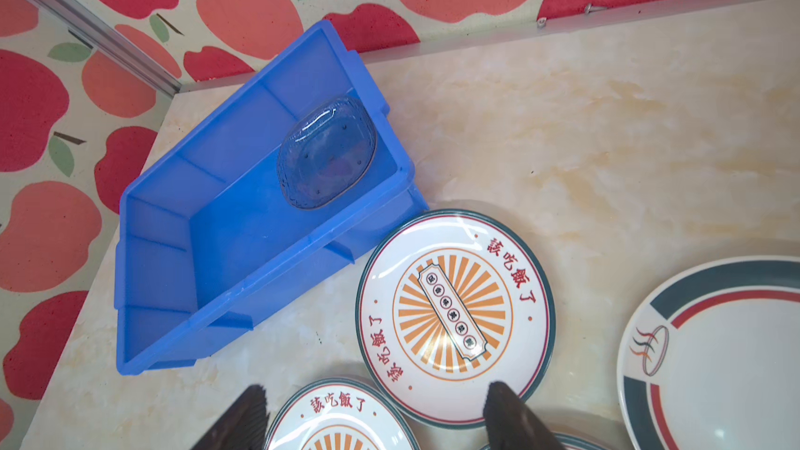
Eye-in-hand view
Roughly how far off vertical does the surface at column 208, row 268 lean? Approx. 89°
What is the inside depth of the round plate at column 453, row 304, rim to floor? Approx. 13 millimeters
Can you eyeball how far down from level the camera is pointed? Approx. 62°
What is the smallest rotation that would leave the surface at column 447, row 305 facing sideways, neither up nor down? Approx. 89°
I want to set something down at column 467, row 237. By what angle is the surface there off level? Approx. 20°
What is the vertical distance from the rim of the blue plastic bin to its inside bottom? Approx. 90 millimeters
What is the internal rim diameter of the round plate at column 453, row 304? Approx. 164 millimeters
